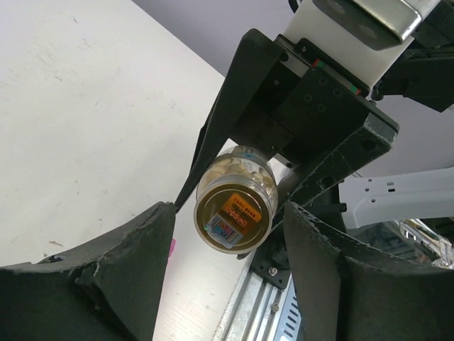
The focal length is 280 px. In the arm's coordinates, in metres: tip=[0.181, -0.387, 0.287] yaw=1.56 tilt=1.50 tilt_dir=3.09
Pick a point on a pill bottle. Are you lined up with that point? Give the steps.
Pill bottle: at (235, 209)
Where the gripper would land if lowered straight down: (227, 207)
Offset right in the image ≈ -0.001 m
Offset up in the image ≈ -0.007 m
Image right, in the arm's axes = (cos(yaw), sin(yaw)) = (cos(1.56), sin(1.56)) = (0.011, 1.000)
Image up, in the arm's axes = (-sin(yaw), cos(yaw)) = (-1.000, 0.011)
Move = offset right × image right + offset up × image up = -0.001 × (0.011, 1.000) + (-0.007) × (-1.000, 0.011) = (0.007, -0.001) m
Target = tip + move = (0.181, -0.387) + (0.007, -0.001) = (0.188, -0.388) m
Length of the move = √(0.007² + (-0.001)²) = 0.007 m
Lined up (within 0.02 m)? 0.007 < 0.02, so yes
